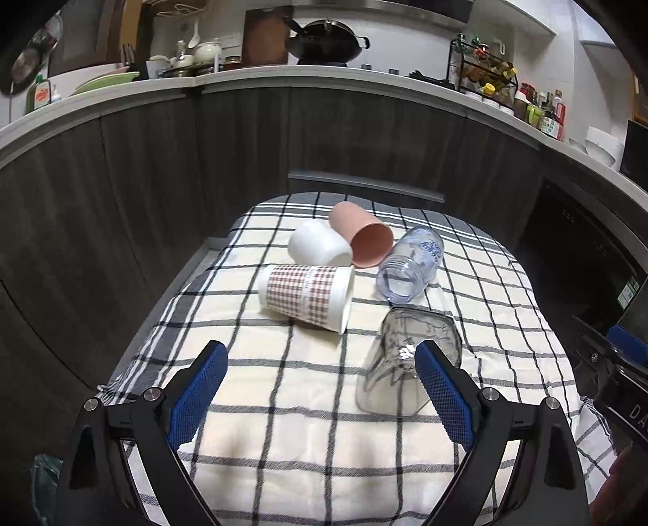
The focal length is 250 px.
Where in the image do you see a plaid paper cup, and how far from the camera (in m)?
(308, 296), 0.240 m

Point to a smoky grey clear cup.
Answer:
(410, 360)

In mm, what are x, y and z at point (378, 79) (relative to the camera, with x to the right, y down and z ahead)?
(181, -603, 579)

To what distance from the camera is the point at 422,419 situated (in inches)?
7.61

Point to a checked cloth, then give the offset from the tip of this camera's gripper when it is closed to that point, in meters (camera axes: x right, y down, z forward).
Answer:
(284, 405), offset (-0.032, 0.083, 0.070)

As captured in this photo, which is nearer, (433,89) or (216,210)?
(433,89)

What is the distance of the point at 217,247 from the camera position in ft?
3.699

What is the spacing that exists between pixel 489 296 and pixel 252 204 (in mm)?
887

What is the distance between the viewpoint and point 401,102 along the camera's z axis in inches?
24.89

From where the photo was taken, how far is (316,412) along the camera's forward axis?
197 millimetres

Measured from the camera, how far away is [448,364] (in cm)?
8.5

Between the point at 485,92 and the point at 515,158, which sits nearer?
the point at 515,158

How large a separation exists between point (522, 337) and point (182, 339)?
0.453 metres

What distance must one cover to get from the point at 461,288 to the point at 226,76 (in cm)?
92.5

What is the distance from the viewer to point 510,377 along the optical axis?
0.223 metres

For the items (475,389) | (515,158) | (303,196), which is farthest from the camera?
(515,158)

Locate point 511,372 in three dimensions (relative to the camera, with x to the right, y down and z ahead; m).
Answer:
(0.242, 0.124, 0.228)

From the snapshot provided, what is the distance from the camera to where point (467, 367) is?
23.5 centimetres

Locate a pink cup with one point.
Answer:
[363,235]

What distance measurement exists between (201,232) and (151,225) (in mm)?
343

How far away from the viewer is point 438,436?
0.178m

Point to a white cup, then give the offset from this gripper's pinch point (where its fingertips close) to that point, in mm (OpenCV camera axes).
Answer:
(320,245), offset (0, -70, 169)
